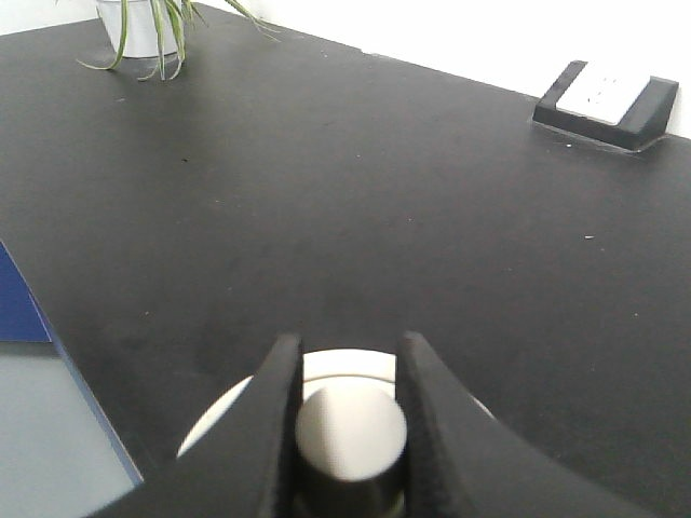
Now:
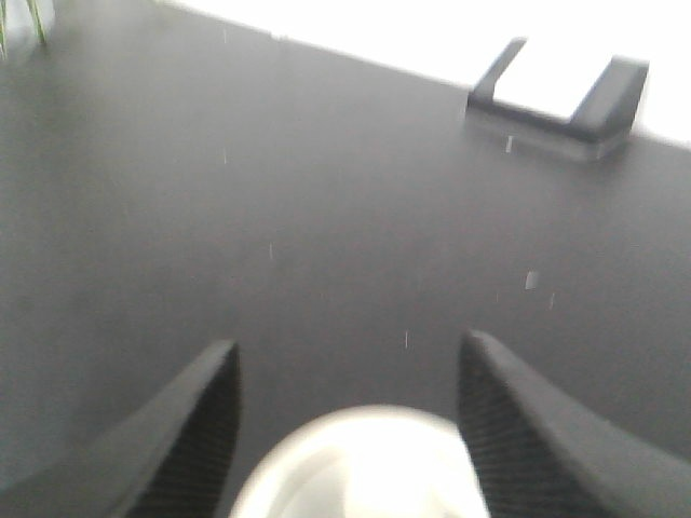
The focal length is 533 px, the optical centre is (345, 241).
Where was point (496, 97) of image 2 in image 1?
[558, 107]
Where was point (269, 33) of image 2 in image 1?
[359, 52]
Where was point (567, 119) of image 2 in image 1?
[615, 125]
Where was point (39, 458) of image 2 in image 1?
[313, 326]
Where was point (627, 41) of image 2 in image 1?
[663, 65]
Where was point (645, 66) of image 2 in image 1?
[675, 85]
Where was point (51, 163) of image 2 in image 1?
[237, 162]
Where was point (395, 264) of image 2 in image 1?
[495, 230]
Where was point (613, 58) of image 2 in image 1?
[651, 79]
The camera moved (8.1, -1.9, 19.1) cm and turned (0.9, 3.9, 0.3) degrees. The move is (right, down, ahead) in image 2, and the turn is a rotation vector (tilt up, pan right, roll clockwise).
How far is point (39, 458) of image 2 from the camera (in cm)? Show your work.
Same point in image 1: (313, 326)
Lens distortion: small
With the camera's turn undone = (313, 326) rotated by (-0.9, -3.9, -0.3) degrees = (277, 335)
Disparity in x = 277 − 39 = 238 px
Pixels from centre = 277 − 345 = -68 px
Depth = (focal length × move right − pixels from centre × move ahead) ÷ disparity = (533 × 8.1 − (-68) × 19.1) ÷ 238 = (4317.3 − (-1298.8)) ÷ 238 = 5616.1 ÷ 238 = 23.6 cm
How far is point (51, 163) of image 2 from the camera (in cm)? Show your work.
Same point in image 1: (237, 162)
Lens distortion: small
With the camera's turn undone = (237, 162) rotated by (-0.9, -3.9, -0.3) degrees = (199, 170)
Disparity in x = 199 − 51 = 148 px
Pixels from centre = 199 − 345 = -146 px
Depth = (focal length × move right − pixels from centre × move ahead) ÷ disparity = (533 × 8.1 − (-146) × 19.1) ÷ 148 = (4317.3 − (-2788.6)) ÷ 148 = 7105.9 ÷ 148 = 48.0 cm
